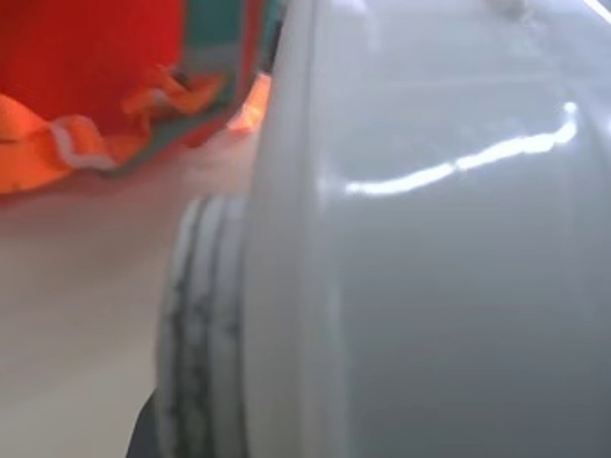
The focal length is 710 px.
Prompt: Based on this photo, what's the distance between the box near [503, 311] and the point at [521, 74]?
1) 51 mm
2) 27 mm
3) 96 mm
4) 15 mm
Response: 2)

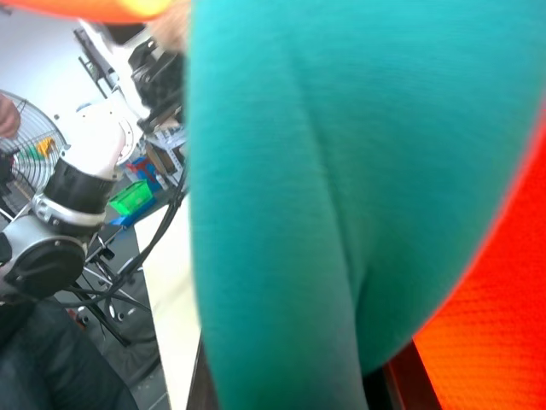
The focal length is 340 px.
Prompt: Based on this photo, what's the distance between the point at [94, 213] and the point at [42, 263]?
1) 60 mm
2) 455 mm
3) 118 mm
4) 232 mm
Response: 1)

